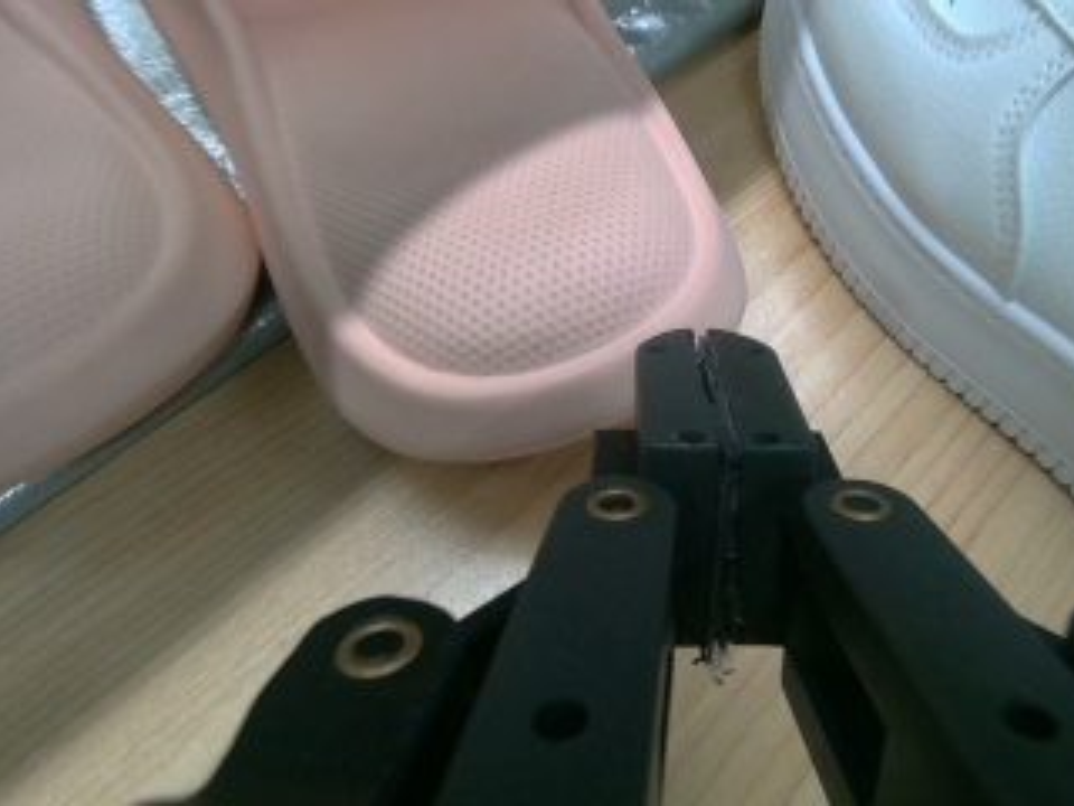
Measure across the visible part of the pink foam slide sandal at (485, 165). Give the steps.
Actual size ≈ 8.5 cm
Edge pixels: (269, 262), (653, 91)
Size in the image = √((653 − 269)² + (262 − 91)²) = 420 px
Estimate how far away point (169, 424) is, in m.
0.157
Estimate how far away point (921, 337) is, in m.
0.172
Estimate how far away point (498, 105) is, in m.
0.150
